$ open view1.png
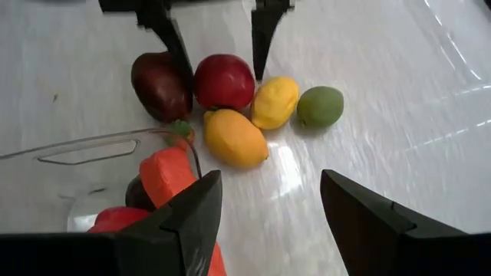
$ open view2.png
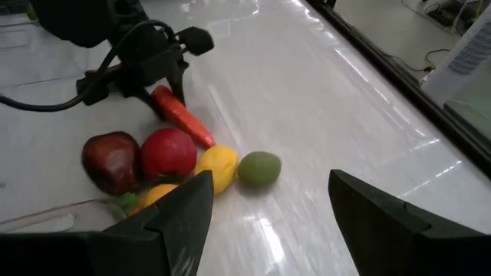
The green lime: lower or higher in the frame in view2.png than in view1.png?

lower

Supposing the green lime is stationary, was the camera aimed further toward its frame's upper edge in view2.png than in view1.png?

yes

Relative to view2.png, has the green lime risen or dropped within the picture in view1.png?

risen

